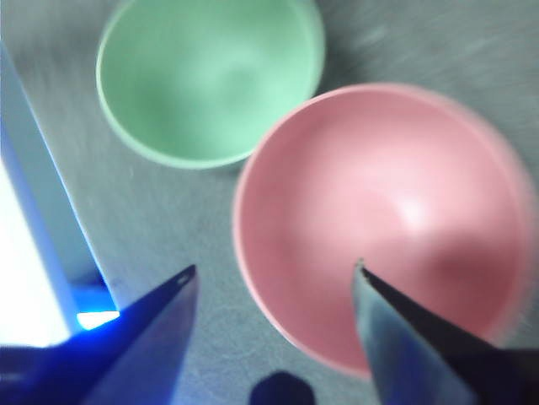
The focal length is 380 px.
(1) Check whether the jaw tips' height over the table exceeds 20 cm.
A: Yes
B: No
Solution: B
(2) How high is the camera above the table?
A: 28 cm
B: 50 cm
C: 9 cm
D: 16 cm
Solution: A
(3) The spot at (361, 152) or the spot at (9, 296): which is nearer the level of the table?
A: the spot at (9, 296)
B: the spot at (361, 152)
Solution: A
